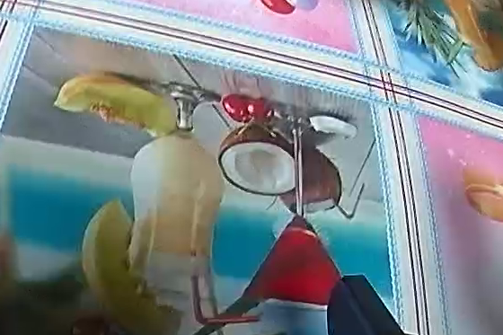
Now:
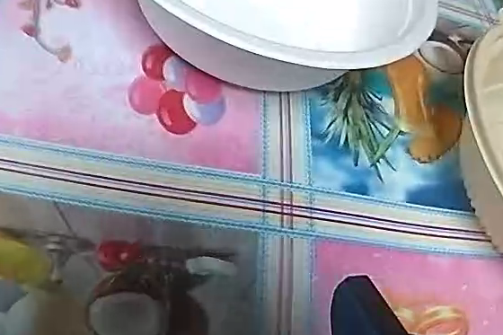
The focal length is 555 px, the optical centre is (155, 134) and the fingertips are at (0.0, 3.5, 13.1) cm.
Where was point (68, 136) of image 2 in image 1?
[176, 3]
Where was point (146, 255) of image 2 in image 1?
[272, 110]
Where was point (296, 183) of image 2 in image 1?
[391, 67]
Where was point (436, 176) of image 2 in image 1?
[500, 83]
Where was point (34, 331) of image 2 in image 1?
[167, 177]
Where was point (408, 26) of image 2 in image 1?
out of view
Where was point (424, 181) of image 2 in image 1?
[491, 85]
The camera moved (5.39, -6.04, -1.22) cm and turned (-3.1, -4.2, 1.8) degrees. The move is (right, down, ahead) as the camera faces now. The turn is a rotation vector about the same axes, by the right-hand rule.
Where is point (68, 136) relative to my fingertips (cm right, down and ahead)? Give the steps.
Match in image 1: (176, 3)
Lens distortion: small
With the camera's turn undone = (176, 3) rotated by (3.1, 4.2, -1.8) degrees = (213, -31)
Disparity in y = -31 - 136 = -167 px
Pixels from centre = -31 - 134 = -165 px
Depth = (focal length * move down - pixels from centre * move ahead) / disparity = (555 * (-6.04) - (-165) * (-1.22)) / (-167) = (-3352.2 - 201.3) / (-167) = -3553.5 / (-167) = 21.3 cm
Right of the camera = (x - centre x) * depth / focal length = (68 - 155) * 21.3 / 555 = -3.3 cm
Down from the camera = (y - centre y) * depth / focal length = (136 - 134) * 21.3 / 555 = 0.1 cm
From the fingertips = (right, down, depth) - fingertips = (-3.3, 0.1, 21.3) - (0.0, 3.5, 13.1) = (-3.3, -3.4, 8.2) cm
Would the fingertips close on that exact spot? no
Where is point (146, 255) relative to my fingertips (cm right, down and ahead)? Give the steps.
Match in image 1: (272, 110)
Lens distortion: small
With the camera's turn undone = (272, 110) rotated by (3.1, 4.2, -1.8) degrees = (314, 75)
Disparity in y = 75 - 255 = -180 px
Pixels from centre = 75 - 134 = -59 px
Depth = (focal length * move down - pixels from centre * move ahead) / disparity = (555 * (-6.04) - (-59) * (-1.22)) / (-180) = (-3352.2 - 71.98) / (-180) = -3424.18 / (-180) = 19.0 cm
Right of the camera = (x - centre x) * depth / focal length = (146 - 155) * 19.0 / 555 = -0.3 cm
Down from the camera = (y - centre y) * depth / focal length = (255 - 134) * 19.0 / 555 = 4.1 cm
From the fingertips = (right, down, depth) - fingertips = (-0.3, 4.1, 19.0) - (0.0, 3.5, 13.1) = (-0.3, 0.6, 5.9) cm
Would the fingertips close on that exact spot? no
